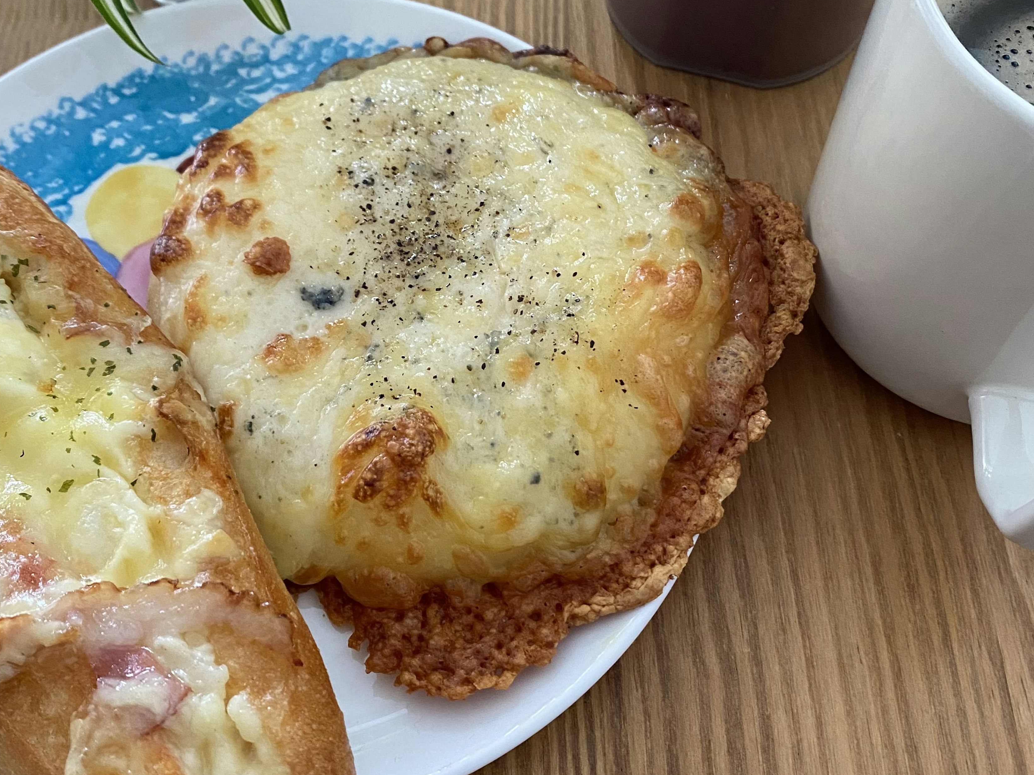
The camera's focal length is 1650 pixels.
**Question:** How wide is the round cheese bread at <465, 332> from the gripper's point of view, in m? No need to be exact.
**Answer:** Probably around 0.13m.

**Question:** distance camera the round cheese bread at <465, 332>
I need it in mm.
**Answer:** I'd estimate 350mm.

